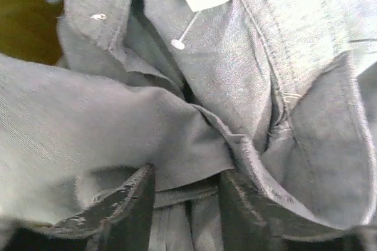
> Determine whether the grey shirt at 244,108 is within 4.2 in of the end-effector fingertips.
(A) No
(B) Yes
B
